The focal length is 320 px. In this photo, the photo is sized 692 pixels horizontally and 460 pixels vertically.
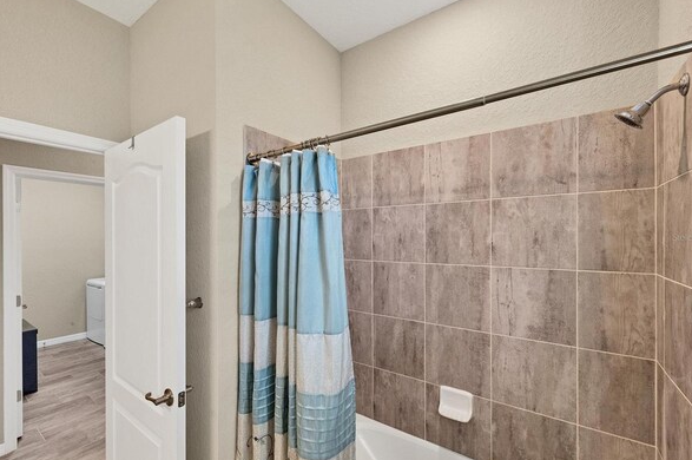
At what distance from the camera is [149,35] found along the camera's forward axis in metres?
1.57

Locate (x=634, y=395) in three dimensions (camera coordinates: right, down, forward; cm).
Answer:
(103, 60, 117)

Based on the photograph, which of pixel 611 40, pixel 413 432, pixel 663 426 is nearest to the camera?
pixel 663 426

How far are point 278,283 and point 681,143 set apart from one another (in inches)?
52.5

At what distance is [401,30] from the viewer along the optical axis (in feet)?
5.79

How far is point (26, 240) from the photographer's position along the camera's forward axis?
415cm

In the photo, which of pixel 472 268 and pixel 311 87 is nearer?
pixel 472 268

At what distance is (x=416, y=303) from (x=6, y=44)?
6.86ft

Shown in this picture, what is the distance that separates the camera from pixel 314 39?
5.87ft

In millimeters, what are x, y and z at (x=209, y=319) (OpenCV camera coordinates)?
(-550, 358, 1261)

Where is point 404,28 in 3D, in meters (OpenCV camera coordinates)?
(0.31, -1.08, 1.75)

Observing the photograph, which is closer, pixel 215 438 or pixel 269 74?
pixel 215 438

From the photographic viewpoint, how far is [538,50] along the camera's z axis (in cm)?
141

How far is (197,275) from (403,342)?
1.06m

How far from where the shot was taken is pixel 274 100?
1505 millimetres

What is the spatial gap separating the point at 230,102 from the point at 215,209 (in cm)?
44

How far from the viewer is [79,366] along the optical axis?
145 inches

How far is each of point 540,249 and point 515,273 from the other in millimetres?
135

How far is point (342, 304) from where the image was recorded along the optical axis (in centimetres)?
119

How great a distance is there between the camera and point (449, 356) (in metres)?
1.52

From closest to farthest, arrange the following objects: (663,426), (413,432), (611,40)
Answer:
(663,426)
(611,40)
(413,432)

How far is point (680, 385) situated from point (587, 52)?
1.21 meters
